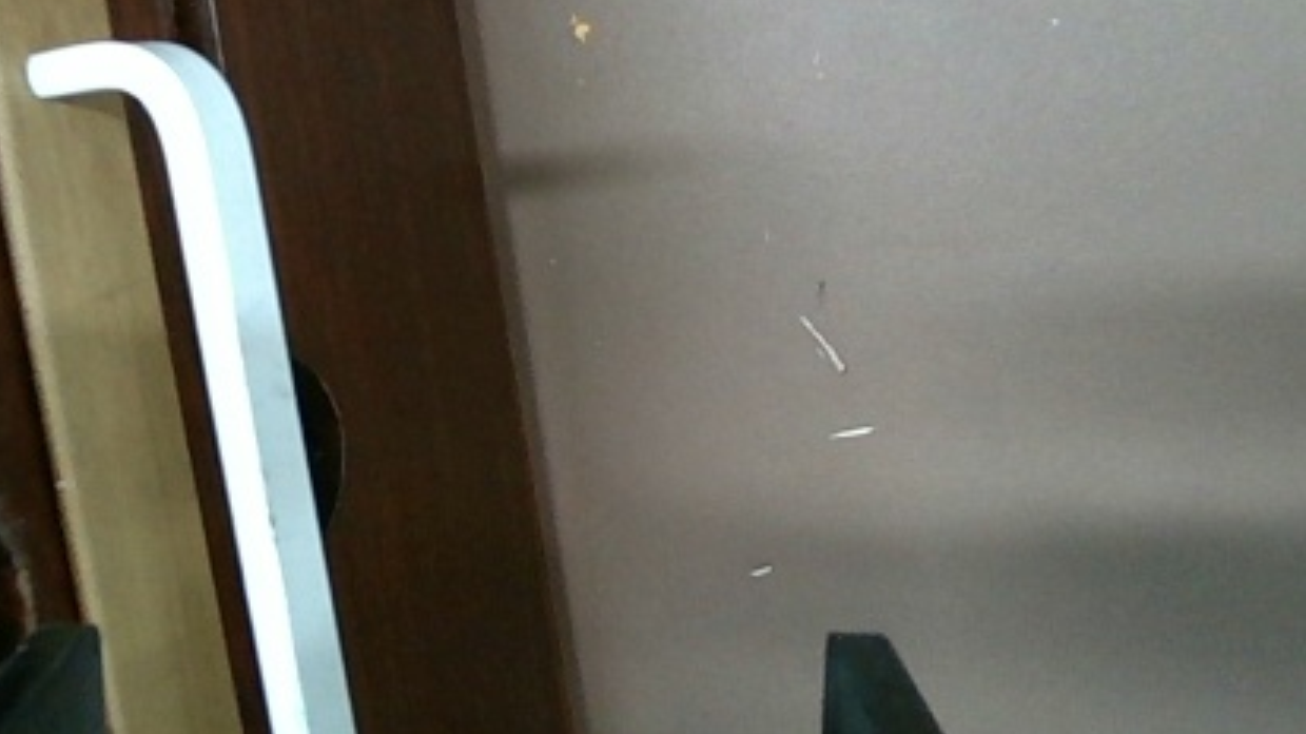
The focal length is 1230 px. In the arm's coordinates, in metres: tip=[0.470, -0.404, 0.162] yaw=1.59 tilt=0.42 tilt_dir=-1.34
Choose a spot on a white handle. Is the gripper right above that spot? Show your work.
White handle: pixel (178, 90)
Going straight down, the gripper lands at: (767, 330)
Gap right in the image ≈ -0.055 m
Gap up in the image ≈ 0.074 m
Image right, in the arm's axes = (cos(yaw), sin(yaw)) = (cos(1.59), sin(1.59)) = (-0.019, 1.000)
Image up, in the arm's axes = (-sin(yaw), cos(yaw)) = (-1.000, -0.019)
Move = gap right × image right + gap up × image up = -0.055 × (-0.019, 1.000) + 0.074 × (-1.000, -0.019) = (-0.073, -0.056) m
Goal = tip + move = (0.470, -0.404) + (-0.073, -0.056) = (0.397, -0.460) m
Distance to move = √((-0.073)² + (-0.056)²) = 0.092 m
Lined up (within 0.02 m)? 0.092 ≥ 0.02, so no
